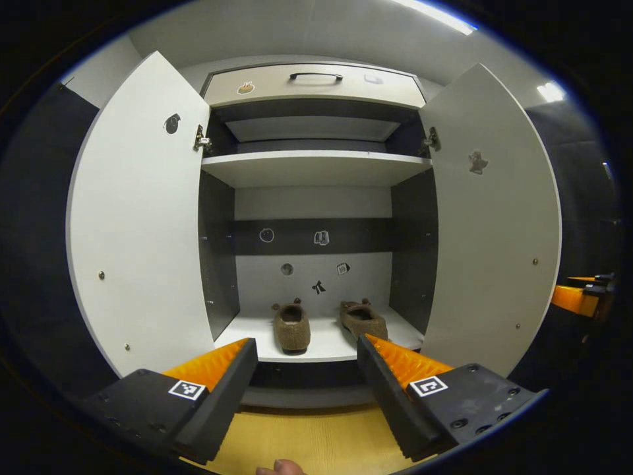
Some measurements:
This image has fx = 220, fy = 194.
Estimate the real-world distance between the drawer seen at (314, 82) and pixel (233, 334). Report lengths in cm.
My estimate is 70.5 cm.
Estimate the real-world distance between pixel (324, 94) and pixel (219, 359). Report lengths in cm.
My estimate is 49.9 cm.
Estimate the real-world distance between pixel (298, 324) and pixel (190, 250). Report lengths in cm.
My estimate is 26.7 cm.
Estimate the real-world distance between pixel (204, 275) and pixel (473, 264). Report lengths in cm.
My estimate is 50.1 cm.
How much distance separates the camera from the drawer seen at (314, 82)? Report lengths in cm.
34.2 cm, roughly.
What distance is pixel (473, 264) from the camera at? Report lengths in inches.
It's about 10.2 in away.
